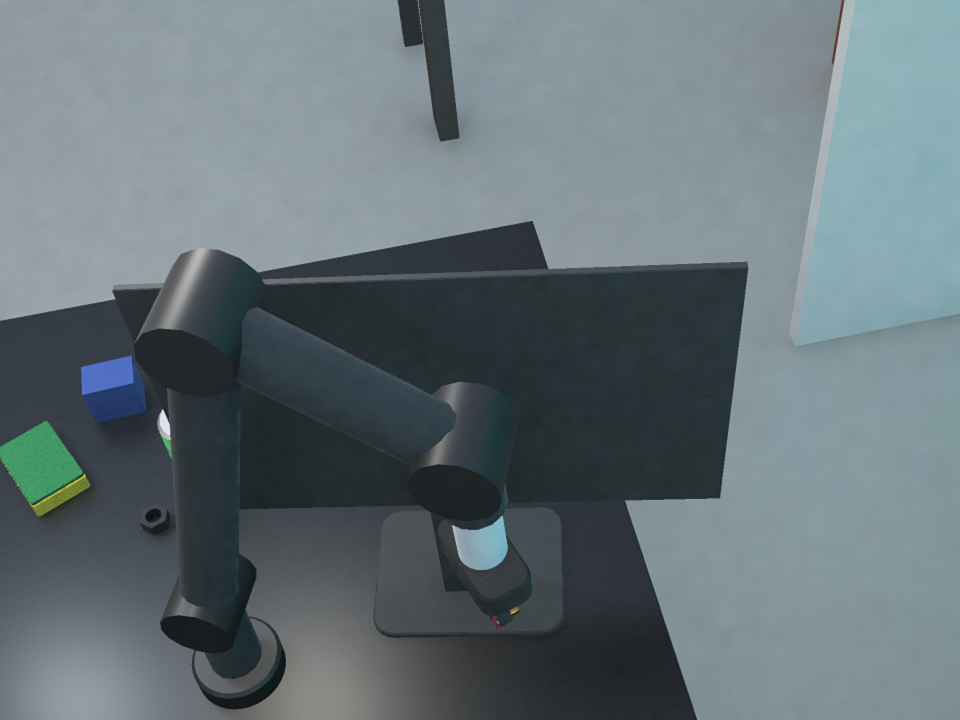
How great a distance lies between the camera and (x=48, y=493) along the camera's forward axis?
60.74 inches

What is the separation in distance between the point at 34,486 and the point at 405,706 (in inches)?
22.25

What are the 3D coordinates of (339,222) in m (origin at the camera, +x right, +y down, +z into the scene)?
(-0.328, -0.321, 2.873)

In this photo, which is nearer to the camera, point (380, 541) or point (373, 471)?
point (373, 471)

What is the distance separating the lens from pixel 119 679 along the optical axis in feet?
4.59

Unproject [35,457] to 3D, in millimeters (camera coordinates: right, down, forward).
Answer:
(-572, 125, 1582)

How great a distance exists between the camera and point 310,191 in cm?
295.4

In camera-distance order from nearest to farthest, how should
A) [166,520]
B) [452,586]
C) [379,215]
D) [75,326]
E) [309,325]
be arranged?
[309,325]
[452,586]
[166,520]
[75,326]
[379,215]

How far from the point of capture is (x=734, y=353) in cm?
114.5

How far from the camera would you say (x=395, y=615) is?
1.42 metres

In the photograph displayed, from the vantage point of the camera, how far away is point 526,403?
3.963 feet

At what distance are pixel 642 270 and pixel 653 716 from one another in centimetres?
52.8

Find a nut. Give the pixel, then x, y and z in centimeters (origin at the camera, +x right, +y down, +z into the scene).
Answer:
(158, 524), at (-39.6, 20.3, 151.6)

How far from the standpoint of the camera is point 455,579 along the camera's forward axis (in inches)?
55.50

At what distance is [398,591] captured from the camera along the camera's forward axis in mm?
1435

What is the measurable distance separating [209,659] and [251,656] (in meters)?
0.04

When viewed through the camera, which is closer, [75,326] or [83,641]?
[83,641]

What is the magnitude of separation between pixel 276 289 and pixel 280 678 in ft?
1.66

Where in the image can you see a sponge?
(43, 468)
